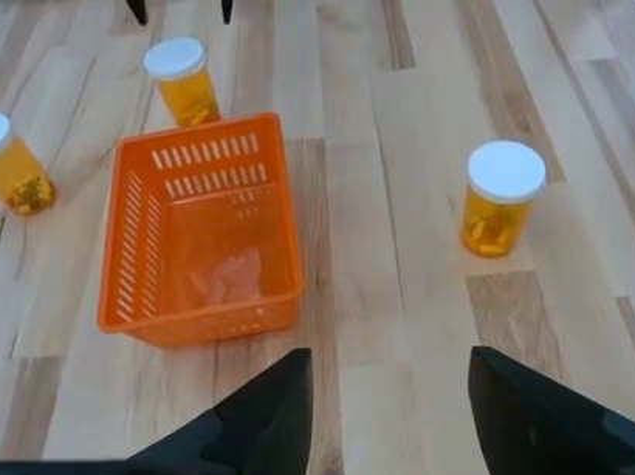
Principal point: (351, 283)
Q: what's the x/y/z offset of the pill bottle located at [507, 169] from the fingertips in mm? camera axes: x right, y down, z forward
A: (81, -85, 182)
